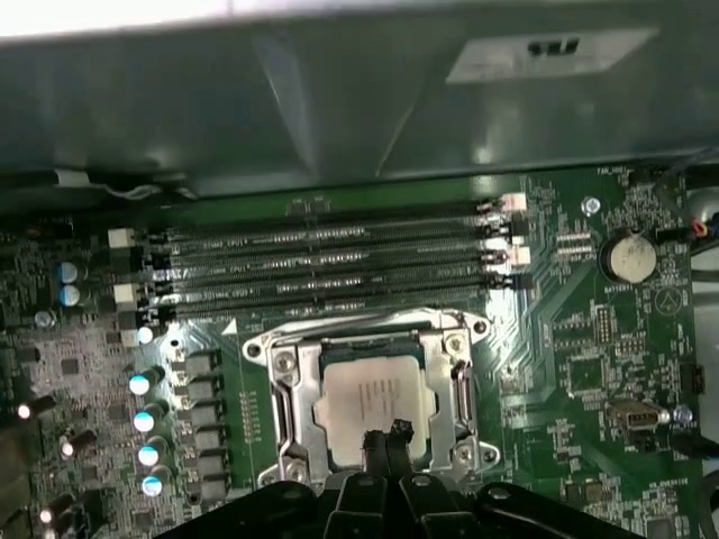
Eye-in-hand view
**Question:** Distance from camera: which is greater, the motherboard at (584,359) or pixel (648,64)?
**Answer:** Between pixel (648,64) and the motherboard at (584,359), the one that lies farther from the camera is the motherboard at (584,359).

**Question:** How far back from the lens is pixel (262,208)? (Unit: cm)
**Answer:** The range from the camera to pixel (262,208) is 18.3 cm.

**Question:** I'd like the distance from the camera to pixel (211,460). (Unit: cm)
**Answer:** In camera coordinates, pixel (211,460) has a depth of 18.0 cm.

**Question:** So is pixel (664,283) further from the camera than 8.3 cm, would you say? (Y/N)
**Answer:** Y

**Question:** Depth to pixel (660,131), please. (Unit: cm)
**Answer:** Pixel (660,131) lies at roughly 14.3 cm from the camera.

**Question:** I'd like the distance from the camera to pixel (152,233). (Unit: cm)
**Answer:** Measured from the camera, pixel (152,233) is 17.6 cm away.

